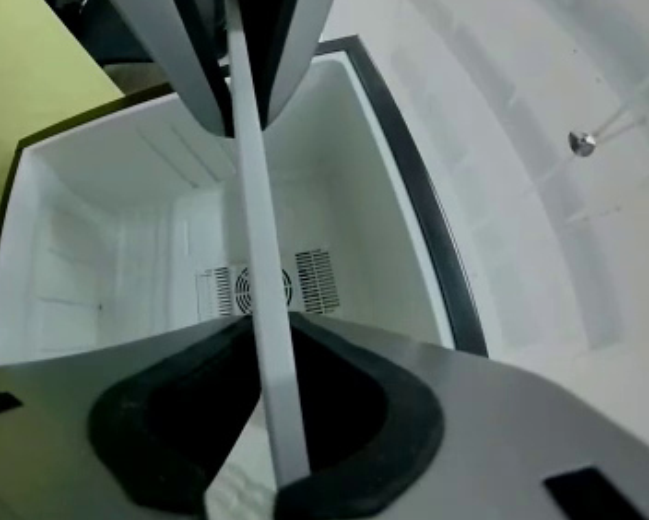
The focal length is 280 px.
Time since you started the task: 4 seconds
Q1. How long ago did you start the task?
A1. I started the task 4 seconds ago.

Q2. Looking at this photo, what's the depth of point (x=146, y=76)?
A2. approx. 0.606 m

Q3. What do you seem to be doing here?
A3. Working at an open white container

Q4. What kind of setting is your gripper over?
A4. A white, dark-rimmed compartment with vents

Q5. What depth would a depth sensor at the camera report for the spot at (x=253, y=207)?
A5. approx. 0.100 m

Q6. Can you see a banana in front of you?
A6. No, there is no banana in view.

